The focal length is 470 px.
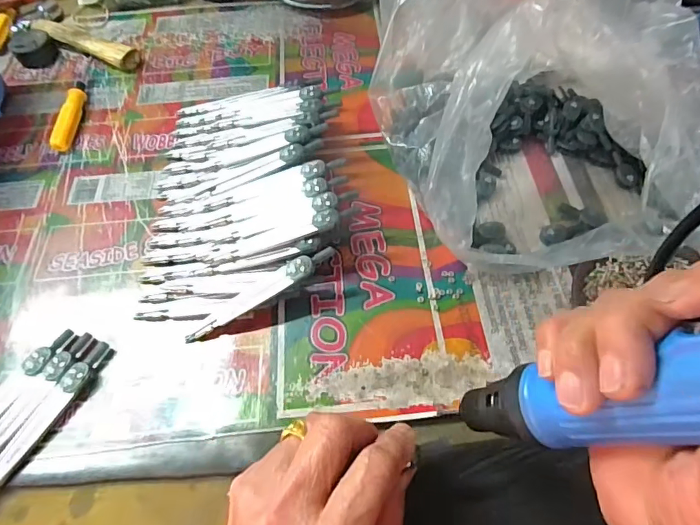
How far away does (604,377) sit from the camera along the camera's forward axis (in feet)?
0.512

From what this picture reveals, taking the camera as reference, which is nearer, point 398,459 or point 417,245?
point 398,459

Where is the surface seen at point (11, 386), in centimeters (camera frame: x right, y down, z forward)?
(-21.0, 7.5, 30.8)

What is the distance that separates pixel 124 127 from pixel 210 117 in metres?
0.087

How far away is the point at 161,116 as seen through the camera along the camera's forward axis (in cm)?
43.5

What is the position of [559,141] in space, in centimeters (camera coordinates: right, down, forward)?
(17.9, -10.4, 38.6)

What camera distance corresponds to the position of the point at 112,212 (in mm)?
379

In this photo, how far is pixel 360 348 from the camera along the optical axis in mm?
312

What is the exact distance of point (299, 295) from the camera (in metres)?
0.333

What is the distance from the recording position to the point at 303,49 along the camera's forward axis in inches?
18.63

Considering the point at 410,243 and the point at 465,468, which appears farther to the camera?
the point at 410,243

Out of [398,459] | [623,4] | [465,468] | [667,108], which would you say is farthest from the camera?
[623,4]

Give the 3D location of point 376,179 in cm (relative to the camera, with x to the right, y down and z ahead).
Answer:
(2.2, -6.9, 37.8)

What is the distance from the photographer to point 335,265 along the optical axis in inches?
13.58

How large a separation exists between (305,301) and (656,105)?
0.931ft

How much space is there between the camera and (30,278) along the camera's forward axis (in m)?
0.353

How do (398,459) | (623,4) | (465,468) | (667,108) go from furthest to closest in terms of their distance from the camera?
(623,4) > (667,108) > (465,468) > (398,459)

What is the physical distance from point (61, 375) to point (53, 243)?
117mm

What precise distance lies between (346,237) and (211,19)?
1.074 ft

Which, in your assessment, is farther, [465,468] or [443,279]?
[443,279]

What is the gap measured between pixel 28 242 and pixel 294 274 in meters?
0.218

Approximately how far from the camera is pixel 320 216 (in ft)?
1.058

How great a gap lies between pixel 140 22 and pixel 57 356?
38.4 cm
